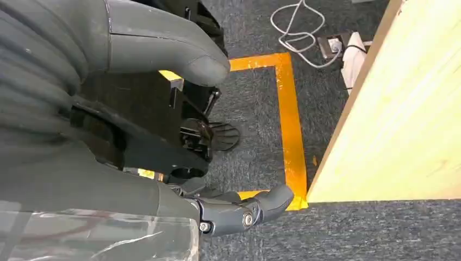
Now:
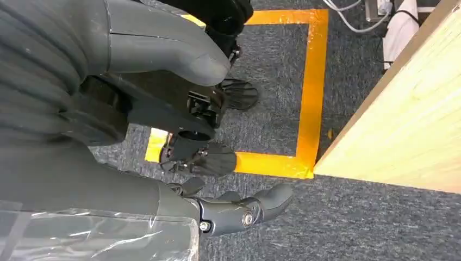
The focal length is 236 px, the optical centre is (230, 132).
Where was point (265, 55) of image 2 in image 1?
[240, 97]
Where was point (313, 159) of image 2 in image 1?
[304, 188]
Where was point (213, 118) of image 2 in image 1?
[205, 152]
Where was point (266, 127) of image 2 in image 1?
[252, 164]
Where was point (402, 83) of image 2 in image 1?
[373, 84]
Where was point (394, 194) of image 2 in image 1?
[389, 210]
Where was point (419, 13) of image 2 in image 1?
[365, 46]
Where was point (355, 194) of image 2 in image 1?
[352, 216]
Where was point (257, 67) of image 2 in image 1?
[234, 109]
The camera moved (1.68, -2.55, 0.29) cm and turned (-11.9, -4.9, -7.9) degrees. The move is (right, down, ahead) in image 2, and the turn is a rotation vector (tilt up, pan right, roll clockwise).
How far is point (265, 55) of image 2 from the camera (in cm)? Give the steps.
Match in image 1: (240, 97)
Lens distortion: small
With the camera's turn undone = (240, 97) rotated by (11.9, 4.9, 7.9) degrees = (270, 47)
Parallax in y = 47 - 55 = -8 px, too small to triangulate
Depth by eye: about 77.1 cm
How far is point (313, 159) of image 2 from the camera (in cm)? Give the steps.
Match in image 1: (304, 188)
Lens distortion: small
With the camera's turn undone = (304, 188) rotated by (11.9, 4.9, 7.9) degrees = (319, 150)
Parallax in y = 150 - 159 = -9 px, too small to triangulate
Depth by eye: about 66.1 cm
